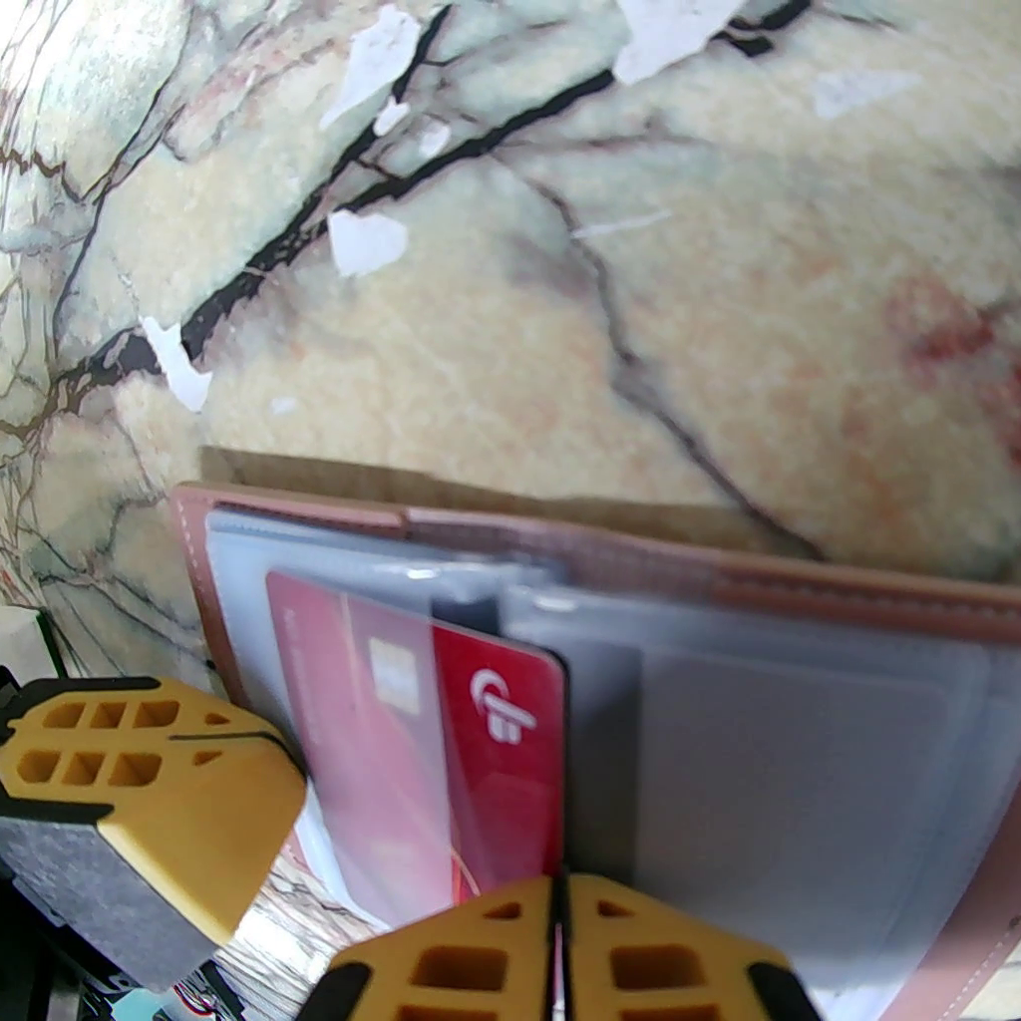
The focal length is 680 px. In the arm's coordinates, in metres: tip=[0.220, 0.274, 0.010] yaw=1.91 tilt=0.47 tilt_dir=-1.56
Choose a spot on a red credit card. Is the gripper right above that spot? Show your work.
Red credit card: at (486, 738)
Going straight down, the gripper lands at: (587, 836)
Gap right in the picture ~ -0.016 m
Gap up in the picture ~ 0.016 m
Picture right, in the arm's axes = (cos(yaw), sin(yaw)) = (cos(1.91), sin(1.91)) = (-0.333, 0.943)
Picture up, in the arm's axes = (-sin(yaw), cos(yaw)) = (-0.943, -0.333)
Move = gap right * picture right + gap up * picture up = -0.016 * (-0.333, 0.943) + 0.016 * (-0.943, -0.333) = (-0.010, -0.020) m
New position = tip + move = (0.220, 0.274) + (-0.010, -0.020) = (0.210, 0.254) m
Length of the move = sqrt((-0.010)**2 + (-0.020)**2) = 0.022 m
Lined up (within 0.02 m)? 0.022 >= 0.02, so no
